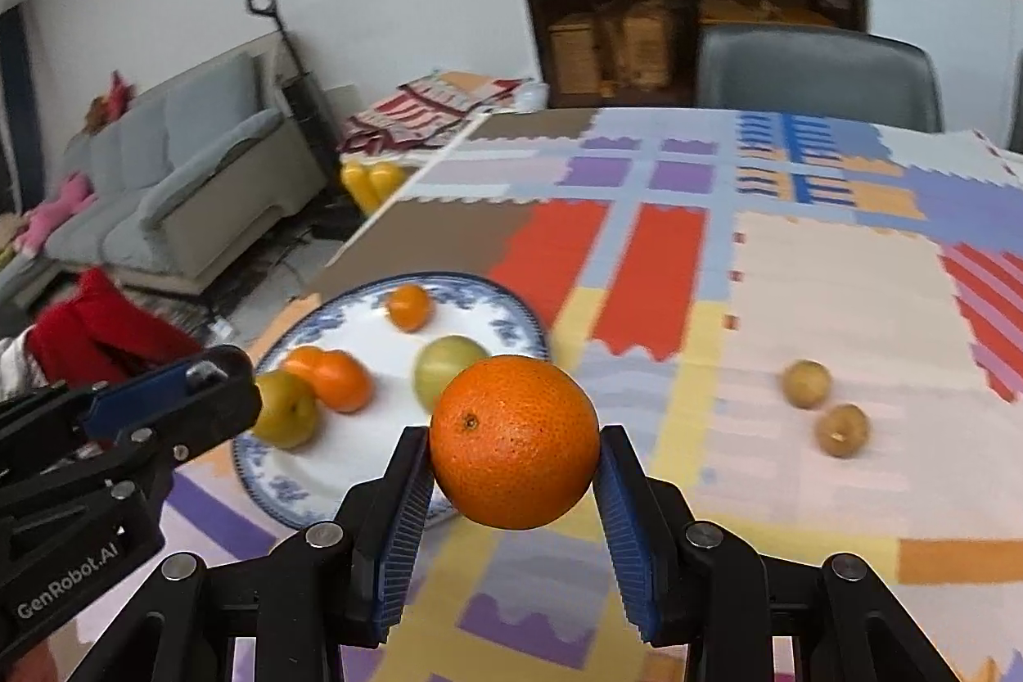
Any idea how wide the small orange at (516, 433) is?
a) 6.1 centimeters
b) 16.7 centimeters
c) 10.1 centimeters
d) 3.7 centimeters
d
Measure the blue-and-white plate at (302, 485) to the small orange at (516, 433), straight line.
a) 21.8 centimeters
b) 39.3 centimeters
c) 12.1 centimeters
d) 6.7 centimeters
a
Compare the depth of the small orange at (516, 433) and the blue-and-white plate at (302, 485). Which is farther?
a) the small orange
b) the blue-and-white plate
b
